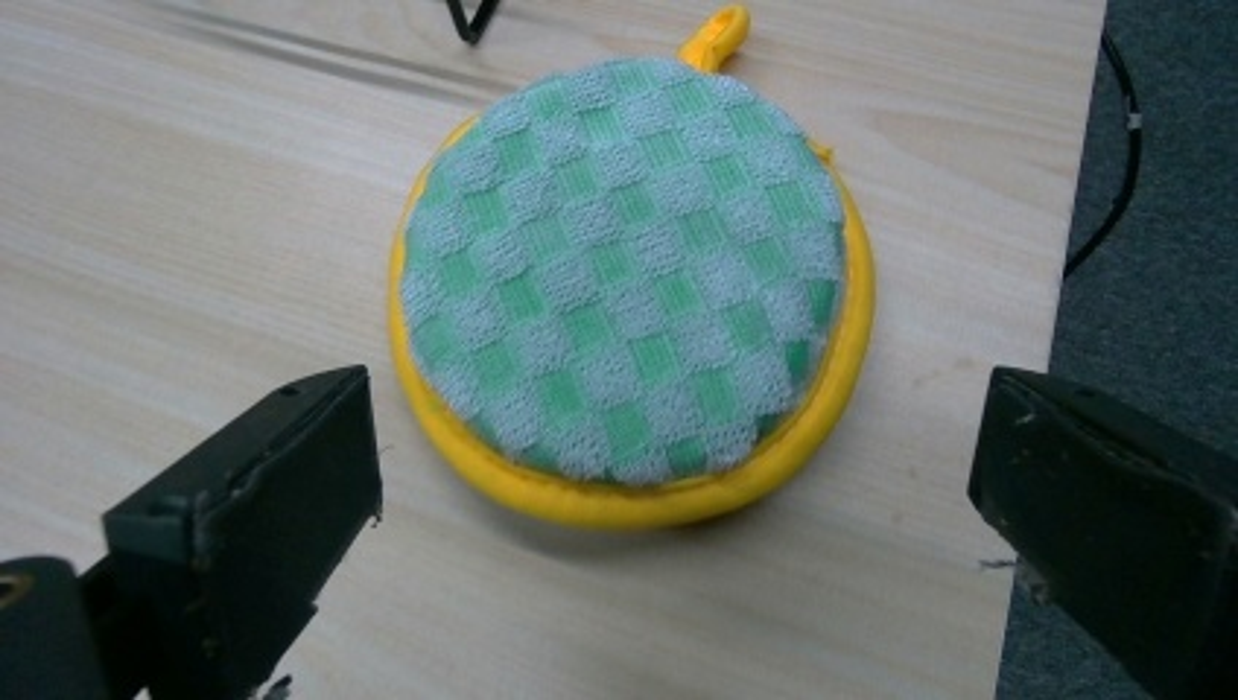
For the green-and-white checked knitted cloth near (x=620, y=284), is its width over 20 cm? (yes/no)
no
what is distance of the green-and-white checked knitted cloth near (x=620, y=284) to the camera
14.0 cm
